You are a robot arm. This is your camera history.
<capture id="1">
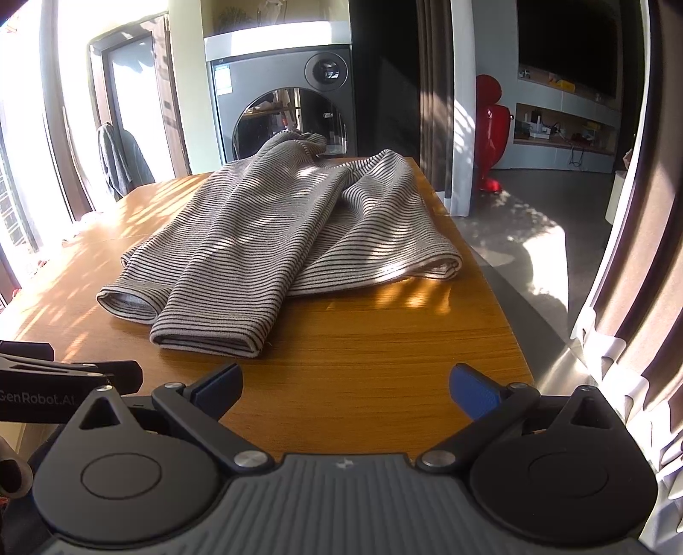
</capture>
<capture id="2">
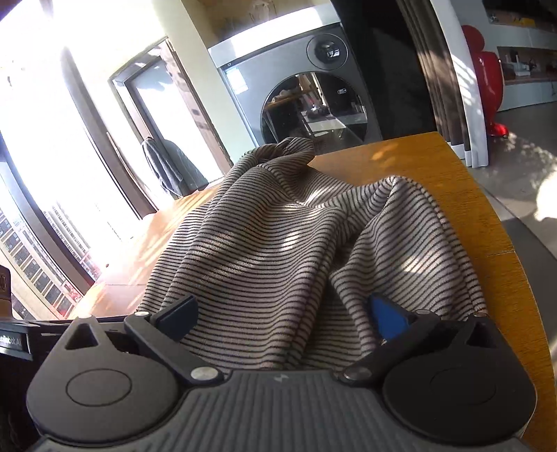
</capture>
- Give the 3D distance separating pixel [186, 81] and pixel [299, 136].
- 65.4 cm
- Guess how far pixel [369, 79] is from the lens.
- 101.4 cm
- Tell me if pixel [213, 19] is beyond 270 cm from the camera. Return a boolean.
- False
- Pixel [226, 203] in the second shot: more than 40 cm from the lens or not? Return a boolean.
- False
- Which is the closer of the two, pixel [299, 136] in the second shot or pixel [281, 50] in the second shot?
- Pixel [281, 50] in the second shot
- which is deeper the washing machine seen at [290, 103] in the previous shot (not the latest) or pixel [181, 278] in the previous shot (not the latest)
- The washing machine seen at [290, 103] in the previous shot (not the latest)
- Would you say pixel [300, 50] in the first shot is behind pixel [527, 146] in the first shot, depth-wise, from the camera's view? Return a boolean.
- False
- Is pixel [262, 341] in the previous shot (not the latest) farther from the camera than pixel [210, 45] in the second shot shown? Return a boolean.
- False
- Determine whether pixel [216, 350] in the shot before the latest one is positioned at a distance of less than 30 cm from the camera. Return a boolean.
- True
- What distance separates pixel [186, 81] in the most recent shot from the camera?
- 108.4 cm
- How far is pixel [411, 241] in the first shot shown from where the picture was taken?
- 25.7 cm
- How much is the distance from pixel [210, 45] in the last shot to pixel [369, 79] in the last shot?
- 80.5 cm
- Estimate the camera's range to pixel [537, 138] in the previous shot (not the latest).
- 213.2 cm
